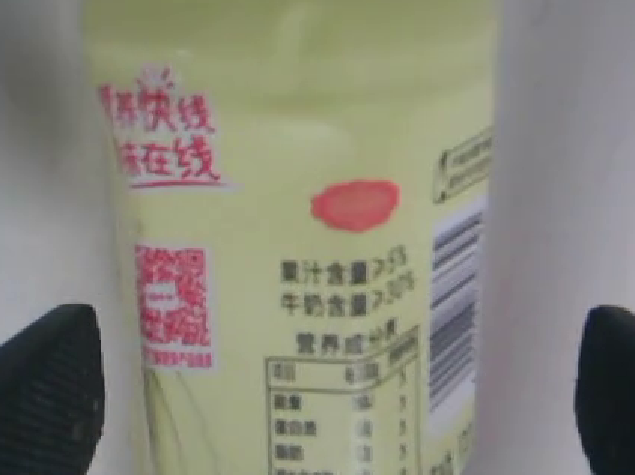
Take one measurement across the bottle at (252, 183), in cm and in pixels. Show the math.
Actual size ≈ 5.5 cm
Edge pixels: (116, 183), (485, 183)
Apparent size = 485 - 116 = 369 px
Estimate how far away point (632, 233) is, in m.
0.221
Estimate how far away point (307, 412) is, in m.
0.105
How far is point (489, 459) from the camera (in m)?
0.218
